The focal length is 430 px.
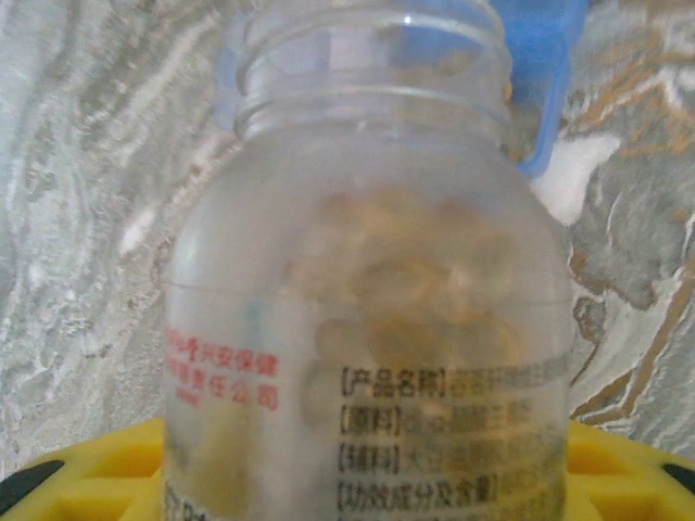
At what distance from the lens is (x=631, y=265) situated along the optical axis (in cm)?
9.2

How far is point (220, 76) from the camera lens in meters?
0.17

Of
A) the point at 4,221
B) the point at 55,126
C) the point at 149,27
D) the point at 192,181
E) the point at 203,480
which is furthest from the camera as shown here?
the point at 4,221

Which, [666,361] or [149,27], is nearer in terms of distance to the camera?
[666,361]

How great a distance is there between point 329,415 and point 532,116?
91 mm

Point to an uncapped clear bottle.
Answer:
(369,293)

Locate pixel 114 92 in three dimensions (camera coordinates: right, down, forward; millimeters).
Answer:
(-120, -85, 213)

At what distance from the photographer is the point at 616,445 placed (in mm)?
67

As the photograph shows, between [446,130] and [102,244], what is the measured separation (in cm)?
20.7

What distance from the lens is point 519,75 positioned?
100mm

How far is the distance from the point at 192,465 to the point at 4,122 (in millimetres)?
347

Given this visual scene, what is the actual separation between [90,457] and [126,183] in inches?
6.64

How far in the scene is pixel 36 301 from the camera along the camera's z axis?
0.26m

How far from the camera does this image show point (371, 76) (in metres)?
0.06

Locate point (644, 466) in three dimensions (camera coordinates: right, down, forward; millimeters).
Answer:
(43, 30, 61)

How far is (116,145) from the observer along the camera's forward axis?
209 millimetres

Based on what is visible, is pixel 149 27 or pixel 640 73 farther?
pixel 149 27

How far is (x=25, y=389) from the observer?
0.857ft
